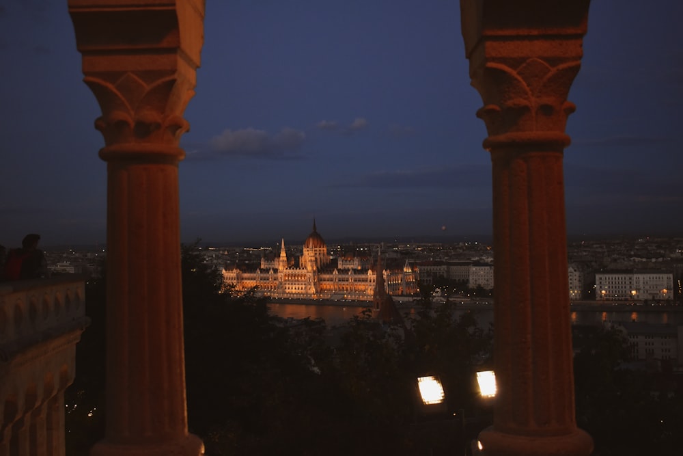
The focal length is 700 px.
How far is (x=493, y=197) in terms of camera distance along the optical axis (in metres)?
2.62

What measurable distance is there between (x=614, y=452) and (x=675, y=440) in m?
0.55

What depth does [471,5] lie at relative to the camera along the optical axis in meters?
2.63

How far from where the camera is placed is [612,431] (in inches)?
238

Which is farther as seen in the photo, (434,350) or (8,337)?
(434,350)

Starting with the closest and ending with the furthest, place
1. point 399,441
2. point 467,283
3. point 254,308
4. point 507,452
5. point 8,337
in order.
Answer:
point 507,452, point 8,337, point 399,441, point 254,308, point 467,283

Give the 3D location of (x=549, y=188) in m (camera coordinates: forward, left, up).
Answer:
(2.50, -0.74, 0.14)

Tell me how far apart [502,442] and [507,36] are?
1437mm

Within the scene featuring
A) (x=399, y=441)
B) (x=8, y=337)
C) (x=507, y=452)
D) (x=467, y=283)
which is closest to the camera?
(x=507, y=452)

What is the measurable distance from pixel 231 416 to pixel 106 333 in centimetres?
477

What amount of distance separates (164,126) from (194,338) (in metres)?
5.36

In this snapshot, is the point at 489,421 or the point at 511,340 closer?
the point at 511,340

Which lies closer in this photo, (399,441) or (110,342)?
(110,342)

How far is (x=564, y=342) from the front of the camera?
8.20 ft

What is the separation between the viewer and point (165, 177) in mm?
2707

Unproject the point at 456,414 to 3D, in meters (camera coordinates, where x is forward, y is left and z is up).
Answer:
(5.95, -0.98, -1.58)

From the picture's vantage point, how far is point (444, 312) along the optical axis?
6.67 meters

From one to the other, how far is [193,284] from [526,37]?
22.6 feet

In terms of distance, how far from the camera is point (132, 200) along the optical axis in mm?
2674

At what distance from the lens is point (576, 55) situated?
8.16 ft

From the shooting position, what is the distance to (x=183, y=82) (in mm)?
2727

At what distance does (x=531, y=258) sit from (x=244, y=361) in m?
5.56

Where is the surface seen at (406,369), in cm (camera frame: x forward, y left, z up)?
(662, -62, -134)
